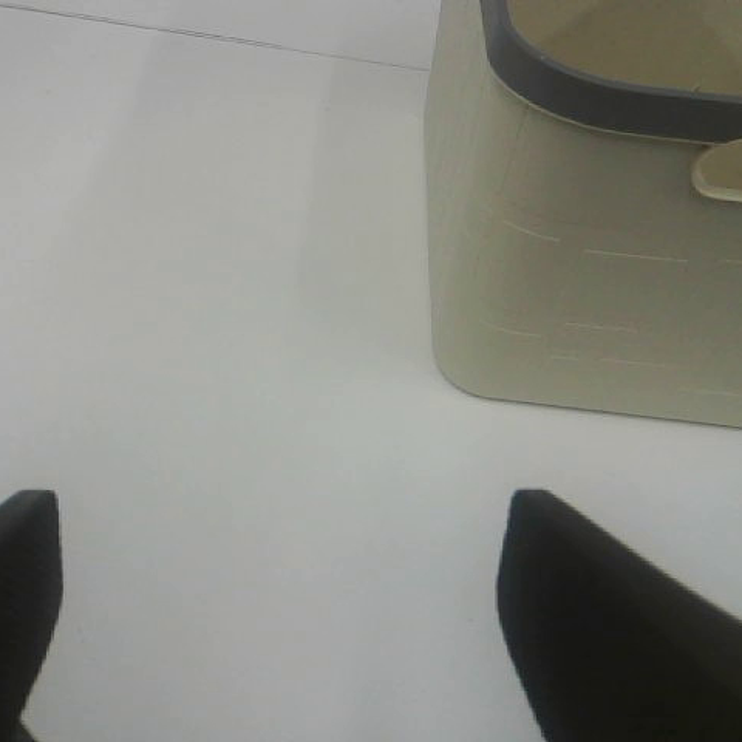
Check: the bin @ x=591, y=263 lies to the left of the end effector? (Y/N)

N

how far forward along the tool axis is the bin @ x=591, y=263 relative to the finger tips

9.1 in

